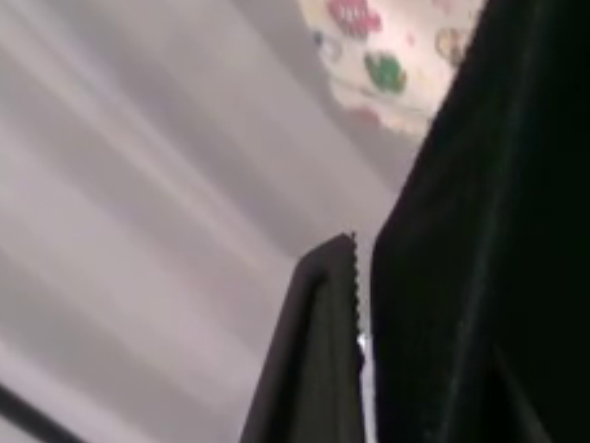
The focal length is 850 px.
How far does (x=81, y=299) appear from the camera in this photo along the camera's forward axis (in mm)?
1475

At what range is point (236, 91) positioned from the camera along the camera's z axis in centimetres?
146.7

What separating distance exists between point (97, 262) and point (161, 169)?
0.654 feet

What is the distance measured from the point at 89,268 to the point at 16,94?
322 mm

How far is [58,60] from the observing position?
1.332m

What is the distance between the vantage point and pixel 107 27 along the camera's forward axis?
1.342 meters

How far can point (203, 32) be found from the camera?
1.407 meters

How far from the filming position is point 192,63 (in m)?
1.419

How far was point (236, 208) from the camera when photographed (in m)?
1.543

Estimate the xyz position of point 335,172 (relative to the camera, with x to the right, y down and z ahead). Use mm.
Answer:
(75, -88, 1602)

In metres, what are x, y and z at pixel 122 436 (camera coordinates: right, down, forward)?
(-0.329, 0.412, 1.562)

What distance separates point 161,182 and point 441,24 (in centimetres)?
78.3

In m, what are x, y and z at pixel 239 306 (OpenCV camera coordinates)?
(-0.109, 0.171, 1.620)

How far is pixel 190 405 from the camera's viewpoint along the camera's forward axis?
5.398ft

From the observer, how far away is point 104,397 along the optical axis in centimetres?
153.5
